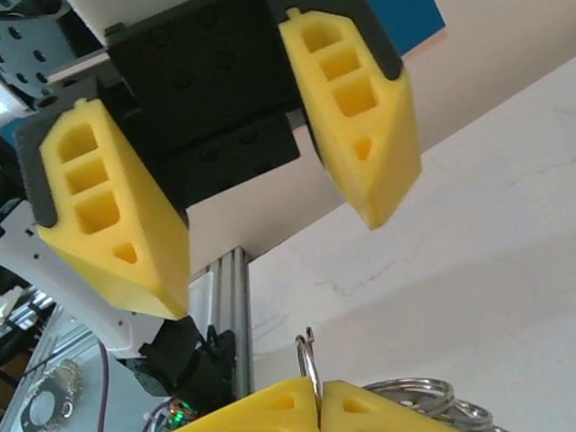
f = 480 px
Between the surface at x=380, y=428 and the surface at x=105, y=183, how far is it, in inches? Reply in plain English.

I get 4 in.

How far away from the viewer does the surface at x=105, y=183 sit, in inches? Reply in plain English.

Looks like 5 in.

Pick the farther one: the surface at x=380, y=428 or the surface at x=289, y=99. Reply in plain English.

It's the surface at x=289, y=99.

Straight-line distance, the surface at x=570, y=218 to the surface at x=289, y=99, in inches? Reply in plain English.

They're about 17 in apart.

